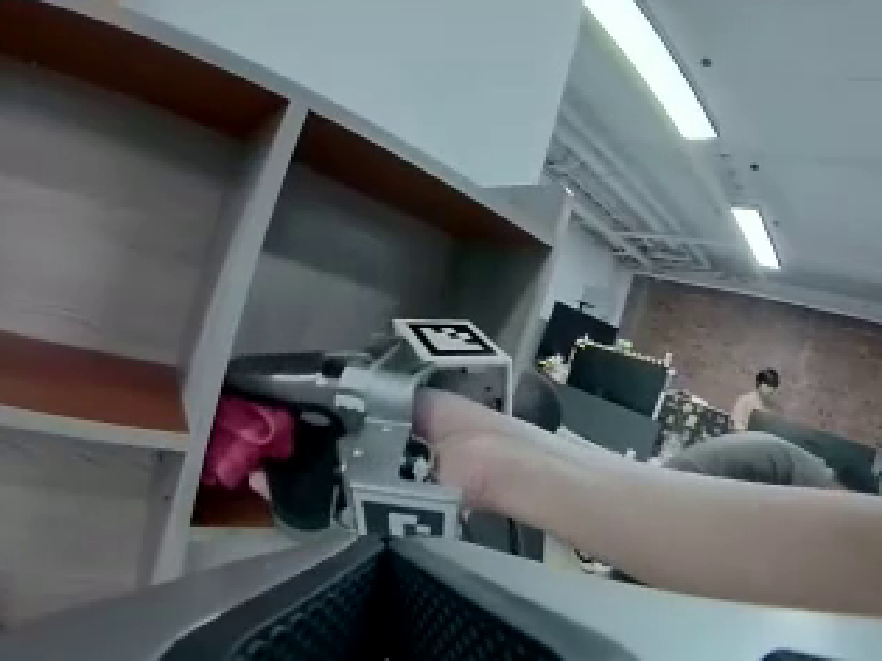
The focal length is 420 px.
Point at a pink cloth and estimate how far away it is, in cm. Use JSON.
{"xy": [253, 435], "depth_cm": 24.9}
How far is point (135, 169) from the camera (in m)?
0.291
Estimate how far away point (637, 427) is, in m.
2.126
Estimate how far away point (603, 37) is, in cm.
198.8
